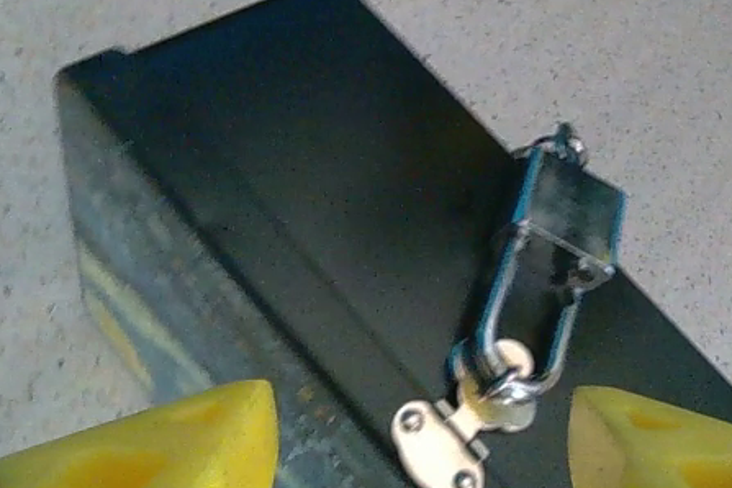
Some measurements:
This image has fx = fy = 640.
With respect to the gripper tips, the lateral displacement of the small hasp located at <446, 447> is 0.005 meters right.
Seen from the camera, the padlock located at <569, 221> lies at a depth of 0.156 meters.
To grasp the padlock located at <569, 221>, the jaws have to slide right.
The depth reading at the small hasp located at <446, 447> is 0.130 meters.
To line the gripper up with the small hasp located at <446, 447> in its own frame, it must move 0.034 meters down.
